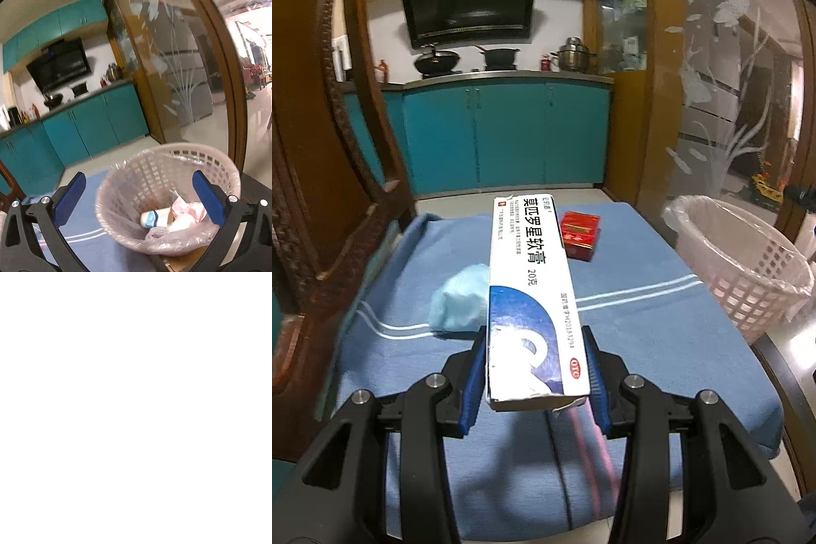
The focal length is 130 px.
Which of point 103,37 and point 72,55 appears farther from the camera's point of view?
point 103,37

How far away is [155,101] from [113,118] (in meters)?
0.60

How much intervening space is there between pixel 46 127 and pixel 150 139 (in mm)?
1352

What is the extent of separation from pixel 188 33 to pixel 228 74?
10.25 inches

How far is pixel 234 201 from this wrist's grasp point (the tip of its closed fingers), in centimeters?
9.3

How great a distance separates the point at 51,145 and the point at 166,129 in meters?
1.40

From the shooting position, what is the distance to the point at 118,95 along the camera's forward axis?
1486 millimetres

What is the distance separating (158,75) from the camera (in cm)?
86.3

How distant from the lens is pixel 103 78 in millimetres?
1819

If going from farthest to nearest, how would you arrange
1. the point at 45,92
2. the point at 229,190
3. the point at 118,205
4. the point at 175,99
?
the point at 45,92 > the point at 175,99 > the point at 118,205 > the point at 229,190

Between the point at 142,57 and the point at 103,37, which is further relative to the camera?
the point at 103,37

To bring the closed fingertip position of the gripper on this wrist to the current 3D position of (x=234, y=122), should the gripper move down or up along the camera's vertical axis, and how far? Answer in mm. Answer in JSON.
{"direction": "up", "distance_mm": 86}

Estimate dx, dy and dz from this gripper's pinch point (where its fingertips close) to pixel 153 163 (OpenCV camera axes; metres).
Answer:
(0.042, 0.040, 0.221)

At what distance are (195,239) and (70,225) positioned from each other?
0.911 ft

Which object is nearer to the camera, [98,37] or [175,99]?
[175,99]

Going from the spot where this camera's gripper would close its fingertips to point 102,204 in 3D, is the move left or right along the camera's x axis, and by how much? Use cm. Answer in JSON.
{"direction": "left", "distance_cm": 7.0}

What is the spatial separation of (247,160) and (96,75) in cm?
205.3

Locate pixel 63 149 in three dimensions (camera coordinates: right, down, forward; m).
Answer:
(-0.945, 0.169, 1.487)

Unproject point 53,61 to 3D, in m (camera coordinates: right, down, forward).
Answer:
(-1.205, -1.068, 1.346)

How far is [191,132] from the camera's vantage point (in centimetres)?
75.4

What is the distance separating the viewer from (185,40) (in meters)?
0.43

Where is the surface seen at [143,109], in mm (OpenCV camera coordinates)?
(94, -344, 1627)

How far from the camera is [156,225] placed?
0.28 meters

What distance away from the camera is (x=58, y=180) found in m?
1.27

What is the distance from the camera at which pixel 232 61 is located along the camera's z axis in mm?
278

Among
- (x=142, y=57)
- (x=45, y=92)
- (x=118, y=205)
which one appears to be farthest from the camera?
(x=45, y=92)

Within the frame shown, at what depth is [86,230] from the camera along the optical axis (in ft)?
0.68
